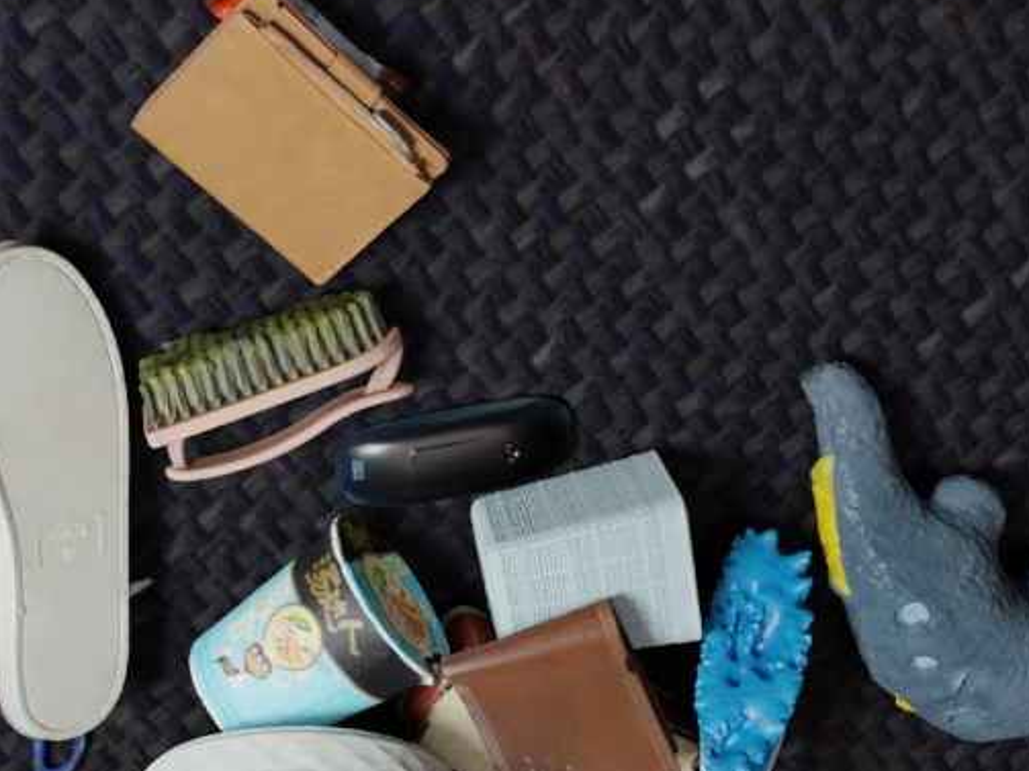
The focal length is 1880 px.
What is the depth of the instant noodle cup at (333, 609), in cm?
106.5
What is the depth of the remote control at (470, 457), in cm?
105.8
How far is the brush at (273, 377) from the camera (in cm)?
101.0
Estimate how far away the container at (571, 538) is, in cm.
106.2
